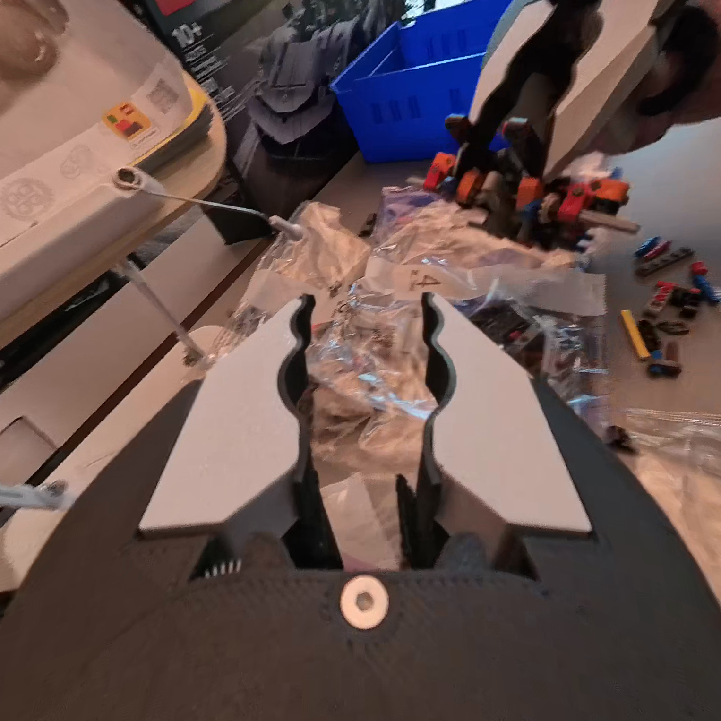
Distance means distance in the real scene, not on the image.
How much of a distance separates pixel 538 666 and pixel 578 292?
10.89 inches

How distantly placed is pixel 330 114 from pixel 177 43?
201mm

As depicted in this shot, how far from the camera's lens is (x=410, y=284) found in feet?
1.02

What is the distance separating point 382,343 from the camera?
0.28 meters

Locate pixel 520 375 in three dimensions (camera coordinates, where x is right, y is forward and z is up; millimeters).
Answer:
(40, 94, -3)

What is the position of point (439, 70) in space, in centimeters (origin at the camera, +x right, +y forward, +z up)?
(8.0, 36.1, 29.3)

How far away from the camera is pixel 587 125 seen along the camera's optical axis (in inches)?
5.86

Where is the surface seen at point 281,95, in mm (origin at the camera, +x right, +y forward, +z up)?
(-87, 407, 298)

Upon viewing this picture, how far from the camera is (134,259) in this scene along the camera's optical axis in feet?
4.70

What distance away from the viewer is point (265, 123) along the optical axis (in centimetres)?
40.4

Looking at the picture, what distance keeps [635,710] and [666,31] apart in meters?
0.22

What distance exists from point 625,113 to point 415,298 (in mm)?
168

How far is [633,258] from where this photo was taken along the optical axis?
0.906 feet

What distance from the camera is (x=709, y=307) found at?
0.24m

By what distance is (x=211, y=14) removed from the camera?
12.89 inches

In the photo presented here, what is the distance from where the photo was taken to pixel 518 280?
28.6 centimetres

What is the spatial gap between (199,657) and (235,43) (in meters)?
0.47

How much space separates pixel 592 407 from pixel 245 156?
1.312 feet
